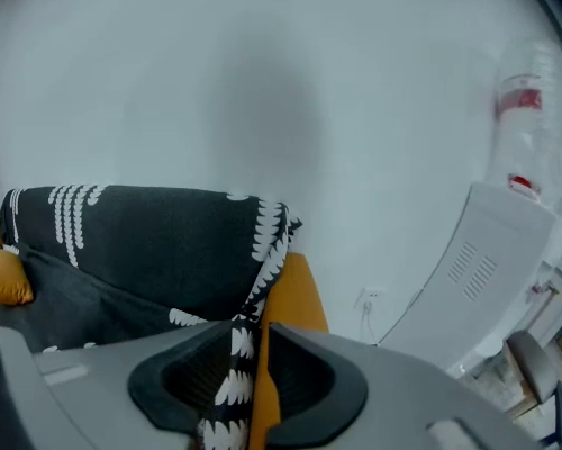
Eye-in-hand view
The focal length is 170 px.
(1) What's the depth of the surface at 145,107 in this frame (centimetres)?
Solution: Around 27.2 cm.
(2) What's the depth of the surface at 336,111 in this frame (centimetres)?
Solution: Around 31.1 cm.
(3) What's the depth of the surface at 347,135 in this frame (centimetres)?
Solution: Around 32.9 cm.
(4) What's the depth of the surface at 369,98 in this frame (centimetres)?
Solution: Around 30.1 cm.
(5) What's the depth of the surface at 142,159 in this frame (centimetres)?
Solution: Around 31.3 cm.
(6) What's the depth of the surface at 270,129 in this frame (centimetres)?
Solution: Around 32.0 cm.
